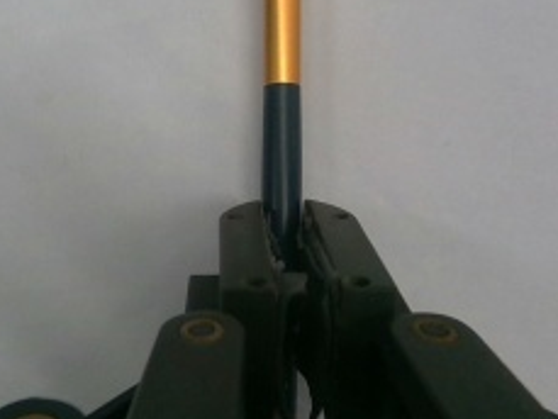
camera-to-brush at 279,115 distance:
10 cm
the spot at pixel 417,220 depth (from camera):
11 cm
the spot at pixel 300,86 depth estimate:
11 cm
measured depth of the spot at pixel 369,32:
12 cm
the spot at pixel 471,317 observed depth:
11 cm
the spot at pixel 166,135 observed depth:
12 cm
